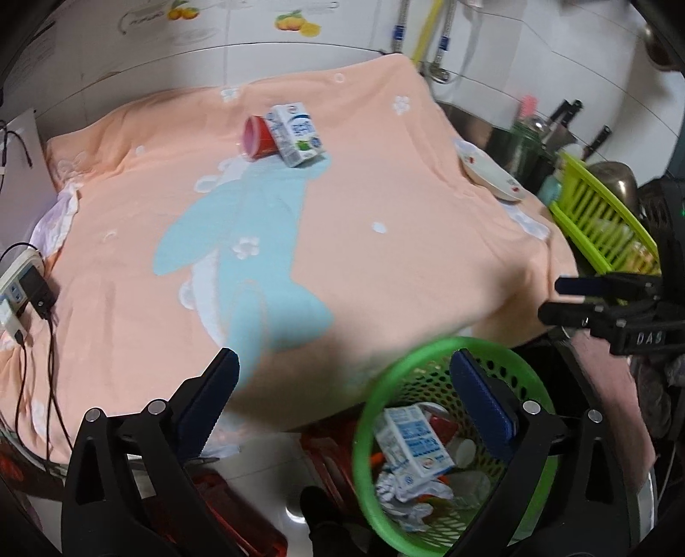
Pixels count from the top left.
the depth at the spot at (132, 323)? Tell me briefly. 19.8 centimeters, roughly.
What is the Euclidean distance between the red cup near (257, 139) and the milk carton near (296, 135)? Tell me briefly. My estimate is 7.0 centimeters.
Compute the norm of the vector from the spot at (212, 379) to the peach towel near (385, 266). Tell me briefly. approx 24.1 centimeters
Give me the range from the camera to the red cup near (257, 139). Tell me briefly. It's about 39.1 centimeters away.
Which is nearer in depth, the milk carton near (296, 135) or the peach towel near (385, 266)? Tell me briefly. Looks like the peach towel.
Taking the spot at (168, 308) as the reference, how far behind it is the spot at (453, 348) in depth? Tell me briefly. By about 6.4 centimeters.
How far is the spot at (319, 216) from where the picture was taken? Tell me briefly. 34.2 centimeters or so.
